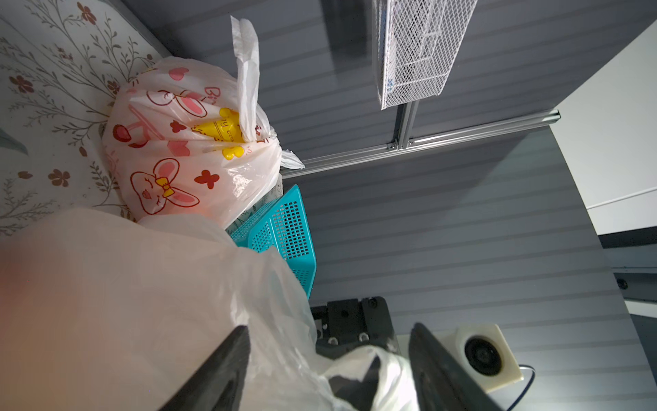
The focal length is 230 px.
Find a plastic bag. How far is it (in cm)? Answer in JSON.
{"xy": [190, 141], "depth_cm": 27.8}
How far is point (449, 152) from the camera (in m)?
0.801
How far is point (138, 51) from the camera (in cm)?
33.3
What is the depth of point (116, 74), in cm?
29.6
